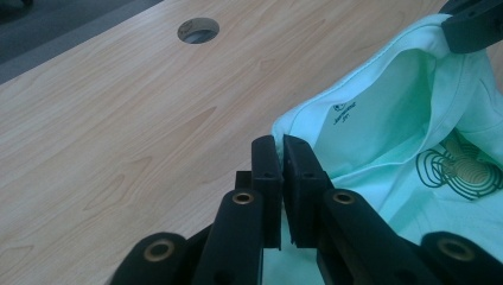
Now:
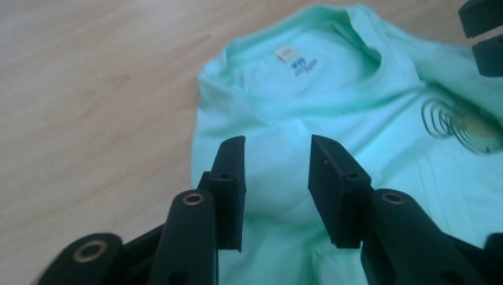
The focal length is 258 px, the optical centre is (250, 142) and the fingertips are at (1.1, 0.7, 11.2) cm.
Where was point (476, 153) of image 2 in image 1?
[468, 199]
